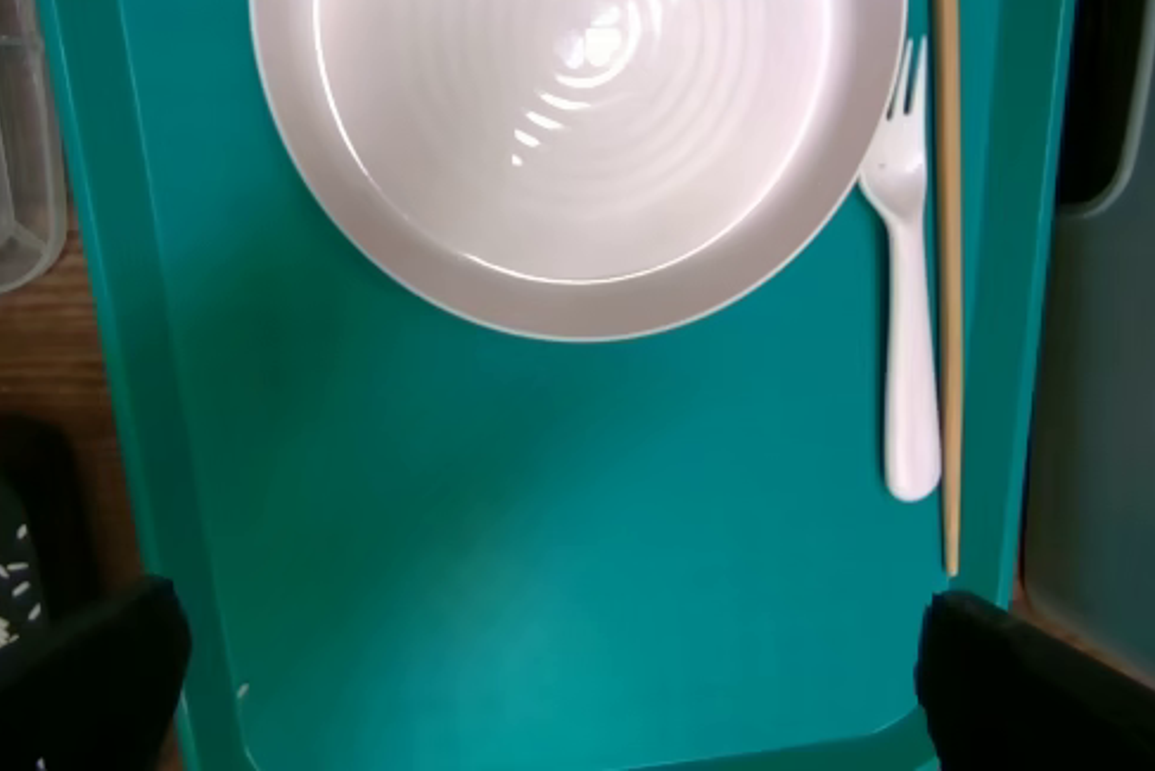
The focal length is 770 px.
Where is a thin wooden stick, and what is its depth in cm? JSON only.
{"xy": [949, 537], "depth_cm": 29.3}
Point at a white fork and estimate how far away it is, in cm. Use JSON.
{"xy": [892, 174], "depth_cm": 25.1}
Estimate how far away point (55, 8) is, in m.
0.21
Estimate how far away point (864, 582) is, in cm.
29.6
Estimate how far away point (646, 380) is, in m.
0.27
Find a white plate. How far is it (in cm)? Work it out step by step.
Pixel: (582, 93)
Opposite edges: (278, 128), (873, 128)
Size in pixels = 873 - 278 = 595 px
Actual size ~ 17.6 cm
Depth = focal length * actual size / size in pixels = 770 * 17.6 / 595 = 22.8 cm
